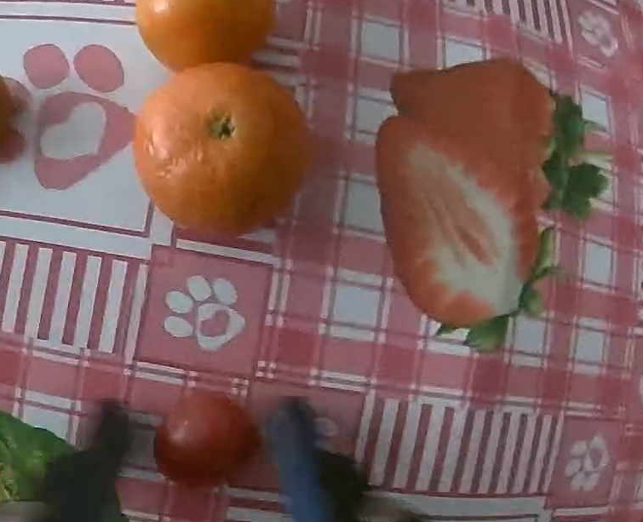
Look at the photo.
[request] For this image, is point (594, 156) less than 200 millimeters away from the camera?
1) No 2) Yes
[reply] 2
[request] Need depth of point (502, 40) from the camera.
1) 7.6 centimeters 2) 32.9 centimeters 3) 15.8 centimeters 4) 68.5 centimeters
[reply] 3
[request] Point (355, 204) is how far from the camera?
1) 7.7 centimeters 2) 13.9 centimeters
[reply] 2
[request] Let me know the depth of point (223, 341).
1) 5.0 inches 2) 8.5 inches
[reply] 1
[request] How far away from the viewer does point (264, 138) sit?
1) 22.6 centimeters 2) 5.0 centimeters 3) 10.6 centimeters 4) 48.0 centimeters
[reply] 3
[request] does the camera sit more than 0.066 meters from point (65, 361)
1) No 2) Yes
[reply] 2
